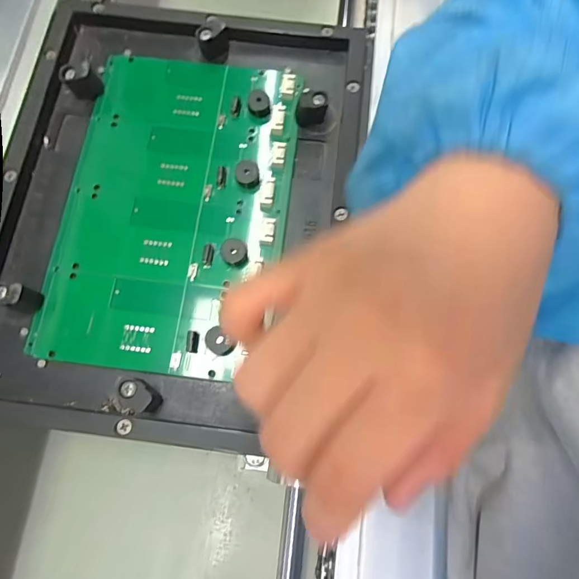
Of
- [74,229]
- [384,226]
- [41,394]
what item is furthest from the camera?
[74,229]

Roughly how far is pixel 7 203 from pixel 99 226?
5.0cm

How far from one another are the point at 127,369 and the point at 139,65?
182 mm

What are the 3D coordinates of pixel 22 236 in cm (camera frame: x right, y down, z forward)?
(-14.4, -2.9, 22.1)

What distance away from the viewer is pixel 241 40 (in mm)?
253

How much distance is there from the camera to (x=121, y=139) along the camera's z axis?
235 millimetres

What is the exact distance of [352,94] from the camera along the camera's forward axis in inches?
9.20

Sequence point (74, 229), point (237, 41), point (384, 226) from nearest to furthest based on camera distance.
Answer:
point (384, 226) → point (74, 229) → point (237, 41)

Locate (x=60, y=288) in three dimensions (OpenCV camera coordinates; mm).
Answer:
(-119, 0, 212)

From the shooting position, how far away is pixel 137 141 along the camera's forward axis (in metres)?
0.235

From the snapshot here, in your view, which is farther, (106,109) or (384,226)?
(106,109)

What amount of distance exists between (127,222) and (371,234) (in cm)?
14.3

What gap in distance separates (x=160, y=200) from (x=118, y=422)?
0.381 ft

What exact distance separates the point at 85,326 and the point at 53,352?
1.9cm

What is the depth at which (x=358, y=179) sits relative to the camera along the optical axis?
0.177m

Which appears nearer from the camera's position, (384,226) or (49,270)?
(384,226)

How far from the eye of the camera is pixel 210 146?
0.233m

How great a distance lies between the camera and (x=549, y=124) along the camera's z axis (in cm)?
13.7

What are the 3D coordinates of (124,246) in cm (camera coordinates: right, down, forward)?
(-8.8, -2.3, 21.8)

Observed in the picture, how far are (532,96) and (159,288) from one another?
0.180 meters

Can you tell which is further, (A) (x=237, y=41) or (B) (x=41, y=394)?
(A) (x=237, y=41)

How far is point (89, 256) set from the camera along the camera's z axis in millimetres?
216

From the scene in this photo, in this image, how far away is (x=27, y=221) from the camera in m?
0.223
